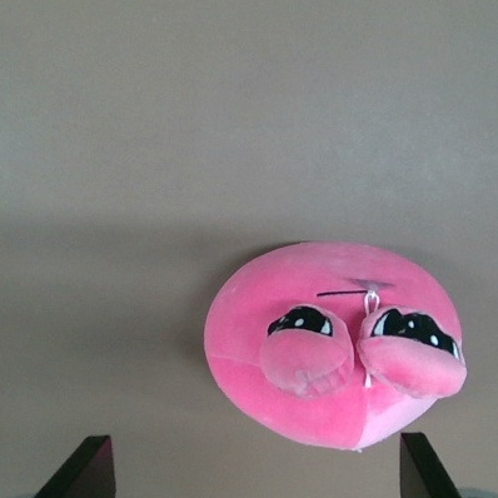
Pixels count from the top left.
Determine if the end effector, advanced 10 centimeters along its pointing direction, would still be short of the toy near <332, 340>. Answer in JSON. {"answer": false}
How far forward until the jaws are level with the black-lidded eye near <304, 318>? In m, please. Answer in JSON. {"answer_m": 0.100}
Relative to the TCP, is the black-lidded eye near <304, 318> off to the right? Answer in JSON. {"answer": true}
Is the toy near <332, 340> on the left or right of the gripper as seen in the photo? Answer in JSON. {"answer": "right"}
